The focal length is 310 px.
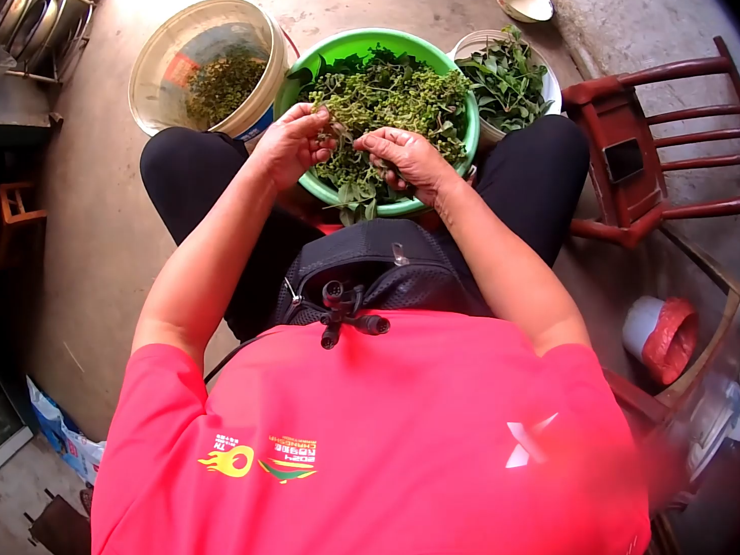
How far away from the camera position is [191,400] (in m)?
0.195

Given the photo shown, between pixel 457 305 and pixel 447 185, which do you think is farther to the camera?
pixel 447 185

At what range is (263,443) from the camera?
0.150 metres

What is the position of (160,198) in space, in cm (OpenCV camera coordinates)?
(-26.6, -10.5, 32.3)

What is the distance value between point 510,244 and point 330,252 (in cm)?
20.5

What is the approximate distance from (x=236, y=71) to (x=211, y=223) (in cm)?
51.5

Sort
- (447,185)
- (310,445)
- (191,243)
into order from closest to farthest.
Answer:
(310,445) → (191,243) → (447,185)

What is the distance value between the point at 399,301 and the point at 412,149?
191mm

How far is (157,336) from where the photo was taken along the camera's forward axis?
0.817 feet

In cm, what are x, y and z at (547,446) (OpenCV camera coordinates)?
(12.0, 10.8, 15.7)

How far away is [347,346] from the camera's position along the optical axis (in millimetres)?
227

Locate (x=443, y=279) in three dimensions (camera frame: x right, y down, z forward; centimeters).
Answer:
(6.8, 0.1, 27.9)

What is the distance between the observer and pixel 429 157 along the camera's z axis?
35.0 cm

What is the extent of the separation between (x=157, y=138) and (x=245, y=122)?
0.160 m

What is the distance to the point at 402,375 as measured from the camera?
205 millimetres

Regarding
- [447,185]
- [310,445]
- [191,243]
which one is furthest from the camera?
[447,185]

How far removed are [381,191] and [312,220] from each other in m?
0.287

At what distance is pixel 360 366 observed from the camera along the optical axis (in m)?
0.211

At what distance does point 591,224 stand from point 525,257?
52.2cm

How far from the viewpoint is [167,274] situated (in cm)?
27.1

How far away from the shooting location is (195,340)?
272mm

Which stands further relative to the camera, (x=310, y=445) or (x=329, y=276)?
(x=329, y=276)
